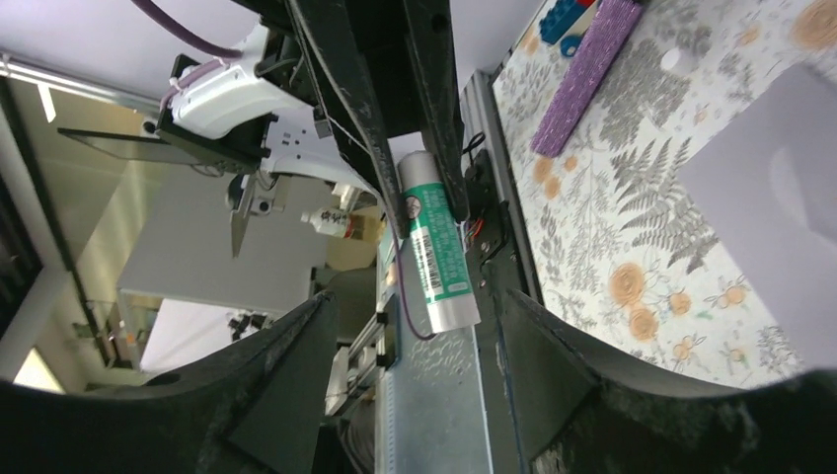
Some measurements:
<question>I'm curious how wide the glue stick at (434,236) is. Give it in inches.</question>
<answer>0.7</answer>
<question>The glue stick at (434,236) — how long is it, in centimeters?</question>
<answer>7.4</answer>
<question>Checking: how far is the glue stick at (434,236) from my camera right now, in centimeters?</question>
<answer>17.0</answer>
